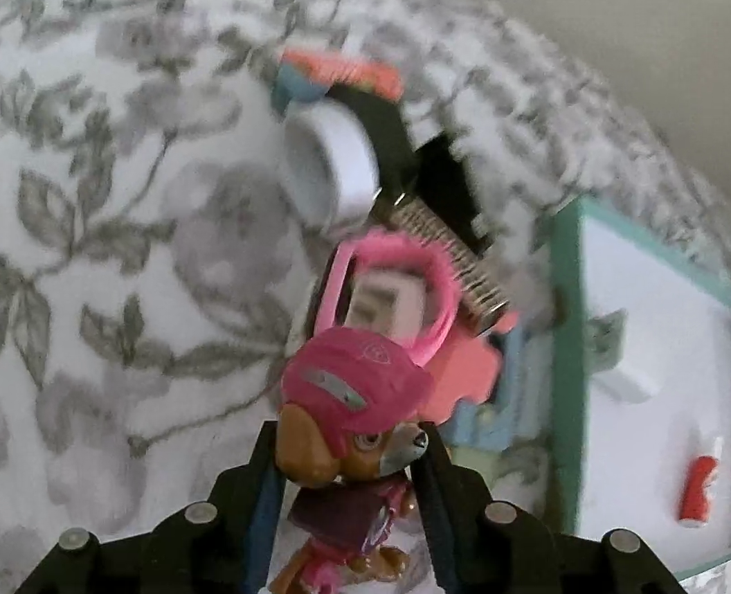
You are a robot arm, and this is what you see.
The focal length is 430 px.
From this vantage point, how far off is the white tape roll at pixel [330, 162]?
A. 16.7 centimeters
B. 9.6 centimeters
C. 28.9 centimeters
A.
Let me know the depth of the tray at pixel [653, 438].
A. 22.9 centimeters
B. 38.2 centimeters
A.
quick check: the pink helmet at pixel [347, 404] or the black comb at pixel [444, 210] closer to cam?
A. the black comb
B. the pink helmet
B.
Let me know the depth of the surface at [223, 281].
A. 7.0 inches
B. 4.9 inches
A.
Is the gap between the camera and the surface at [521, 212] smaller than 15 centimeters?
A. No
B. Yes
A.
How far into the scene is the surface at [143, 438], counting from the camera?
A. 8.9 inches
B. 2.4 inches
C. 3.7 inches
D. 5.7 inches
D.
